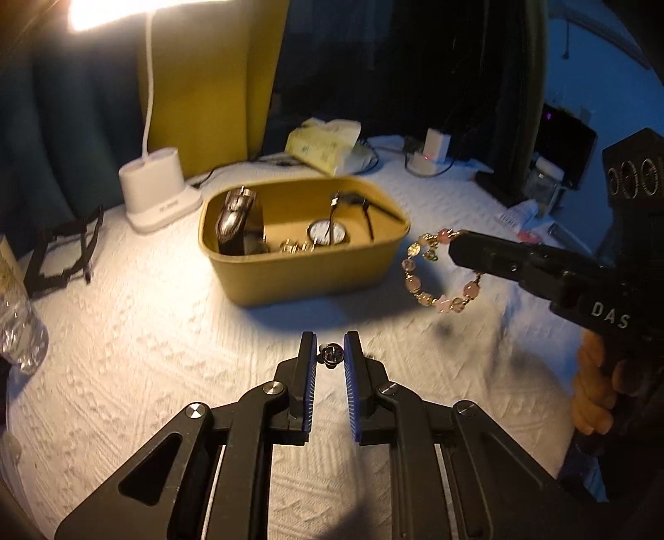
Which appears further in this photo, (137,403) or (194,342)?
(194,342)

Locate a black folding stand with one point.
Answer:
(62, 254)

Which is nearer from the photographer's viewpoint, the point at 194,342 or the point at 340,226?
the point at 194,342

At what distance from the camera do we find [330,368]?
0.408 ft

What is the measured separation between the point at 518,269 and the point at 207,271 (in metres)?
0.24

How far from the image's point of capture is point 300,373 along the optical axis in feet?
0.29

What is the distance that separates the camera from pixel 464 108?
2.454 ft

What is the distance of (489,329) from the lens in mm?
190

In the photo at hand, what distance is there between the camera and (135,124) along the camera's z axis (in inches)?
10.10

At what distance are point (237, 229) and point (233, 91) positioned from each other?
29.2cm

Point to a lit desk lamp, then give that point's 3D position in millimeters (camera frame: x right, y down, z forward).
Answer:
[160, 189], at (-222, -107, 270)

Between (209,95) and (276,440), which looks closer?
(276,440)

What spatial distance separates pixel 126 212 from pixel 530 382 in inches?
19.52

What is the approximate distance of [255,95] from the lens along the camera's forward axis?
13.24 inches

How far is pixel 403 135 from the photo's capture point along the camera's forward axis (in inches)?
26.85

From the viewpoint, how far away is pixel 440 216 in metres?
0.32

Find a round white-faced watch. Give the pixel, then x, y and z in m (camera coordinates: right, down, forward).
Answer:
[328, 233], at (-0.001, -0.037, 0.250)

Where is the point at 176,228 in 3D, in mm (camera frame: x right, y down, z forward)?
(-180, -51, 261)

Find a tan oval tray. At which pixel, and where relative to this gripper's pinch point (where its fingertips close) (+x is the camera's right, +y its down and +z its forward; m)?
(307, 274), offset (-0.015, -0.032, 0.046)

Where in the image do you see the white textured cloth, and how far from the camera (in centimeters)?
[166, 332], 16.3 centimeters

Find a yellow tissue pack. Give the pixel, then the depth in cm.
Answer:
(324, 146), 34.7 cm

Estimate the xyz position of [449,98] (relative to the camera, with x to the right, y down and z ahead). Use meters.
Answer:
(0.466, -0.671, 0.747)

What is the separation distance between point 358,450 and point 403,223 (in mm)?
172
